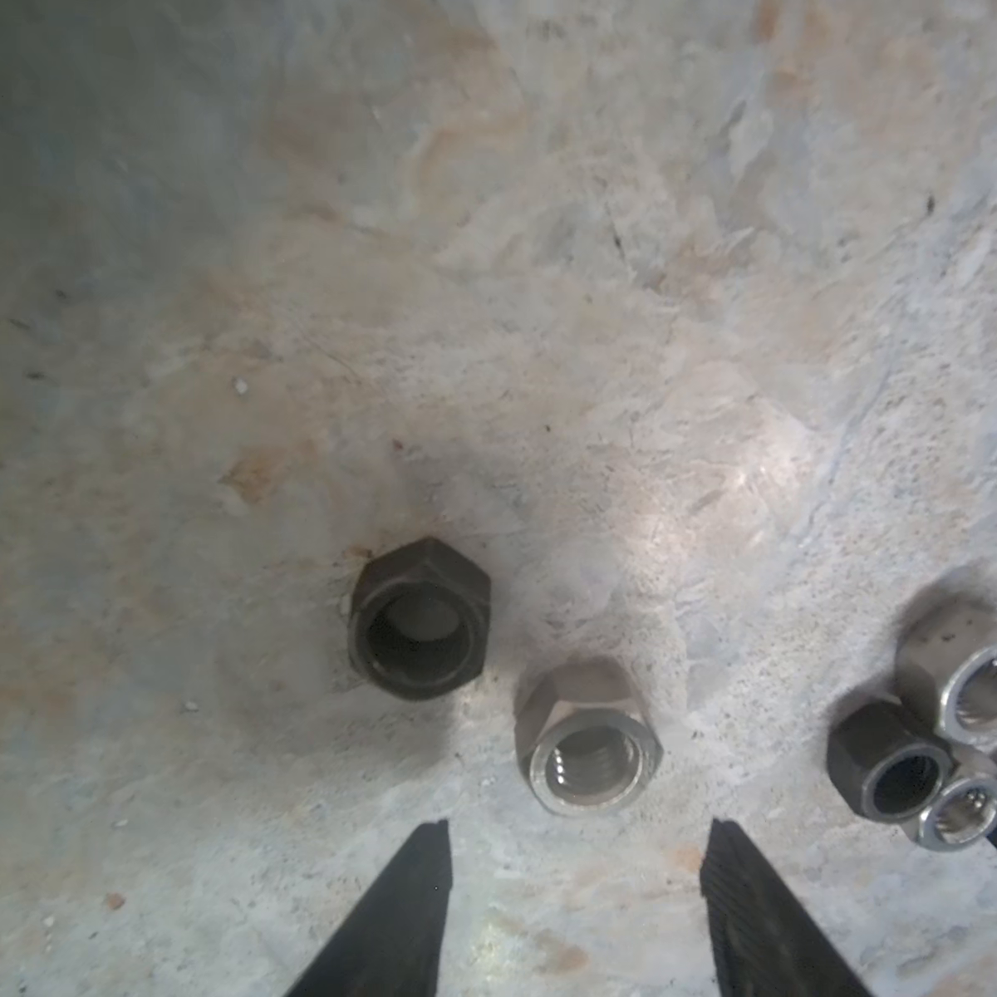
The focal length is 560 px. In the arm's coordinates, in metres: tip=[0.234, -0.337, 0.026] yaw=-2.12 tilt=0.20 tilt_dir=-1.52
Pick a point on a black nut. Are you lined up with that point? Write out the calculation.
Black nut: at (420, 617)
Where the gripper would land: (565, 802)
Offset right in the picture ~ -0.023 m
Offset up in the picture ~ 0.036 m
Picture right, in the arm's axes = (cos(yaw), sin(yaw)) = (cos(-2.12), sin(-2.12)) = (-0.522, -0.853)
Picture up, in the arm's axes = (-sin(yaw), cos(yaw)) = (0.853, -0.522)
Move = offset right * picture right + offset up * picture up = -0.023 * (-0.522, -0.853) + 0.036 * (0.853, -0.522) = (0.043, 0.001) m
Target = tip + move = (0.234, -0.337) + (0.043, 0.001) = (0.277, -0.336) m
Length of the move = sqrt(0.043**2 + 0.001**2) = 0.043 m
Lined up (within 0.02 m)? 0.043 >= 0.02, so no
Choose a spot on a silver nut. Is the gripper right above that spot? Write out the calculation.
Silver nut: at (591, 746)
Where the gripper would land: (565, 802)
Offset right in the picture ~ 0.005 m
Offset up in the picture ~ 0.008 m
Picture right, in the arm's axes = (cos(yaw), sin(yaw)) = (cos(-2.12), sin(-2.12)) = (-0.522, -0.853)
Picture up, in the arm's axes = (-sin(yaw), cos(yaw)) = (0.853, -0.522)
Move = offset right * picture right + offset up * picture up = 0.005 * (-0.522, -0.853) + 0.008 * (0.853, -0.522) = (0.004, -0.008) m
Target = tip + move = (0.234, -0.337) + (0.004, -0.008) = (0.238, -0.345) m
Length of the move = sqrt(0.004**2 + (-0.008)**2) = 0.009 m
Lined up (within 0.02 m)? 0.009 < 0.02, so yes
